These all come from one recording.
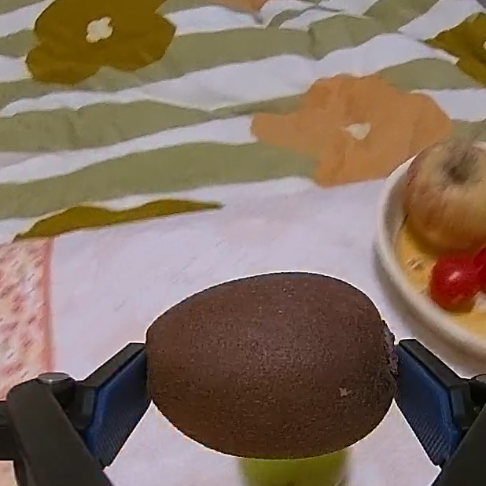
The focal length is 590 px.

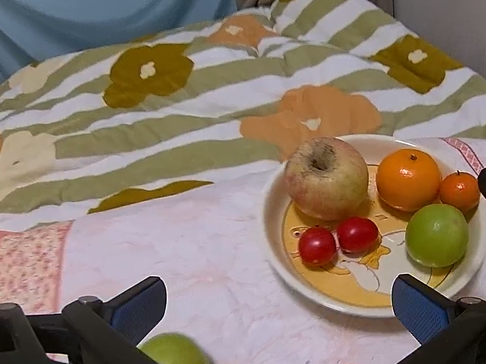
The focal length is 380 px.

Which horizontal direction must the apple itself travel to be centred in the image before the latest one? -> left
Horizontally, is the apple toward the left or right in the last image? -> right
